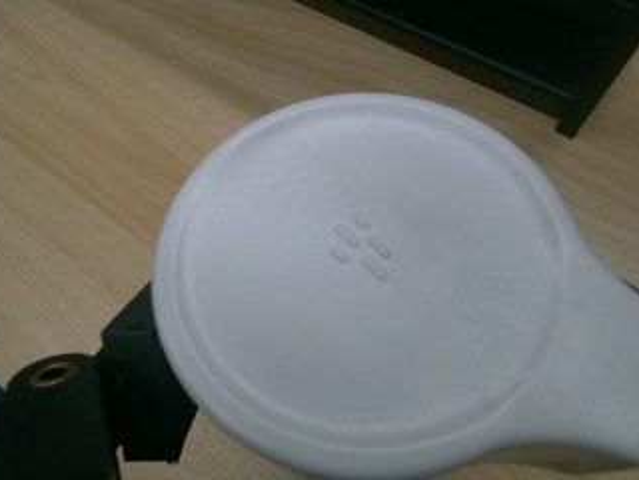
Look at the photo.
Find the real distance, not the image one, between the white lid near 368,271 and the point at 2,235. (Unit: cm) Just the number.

23.3

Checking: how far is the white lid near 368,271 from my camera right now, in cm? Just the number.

5.4

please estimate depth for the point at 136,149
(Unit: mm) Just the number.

238

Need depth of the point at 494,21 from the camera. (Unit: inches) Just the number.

9.7

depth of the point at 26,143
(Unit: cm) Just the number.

24.5

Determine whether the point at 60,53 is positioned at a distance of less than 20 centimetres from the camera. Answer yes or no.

no

